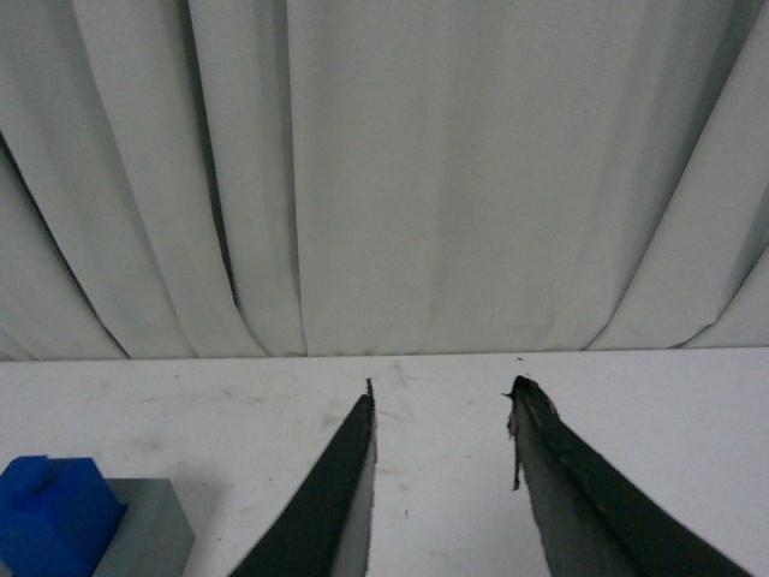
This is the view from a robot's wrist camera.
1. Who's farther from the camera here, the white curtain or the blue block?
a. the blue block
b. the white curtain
b
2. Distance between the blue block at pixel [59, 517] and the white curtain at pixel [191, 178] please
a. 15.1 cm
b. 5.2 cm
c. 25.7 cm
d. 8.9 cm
c
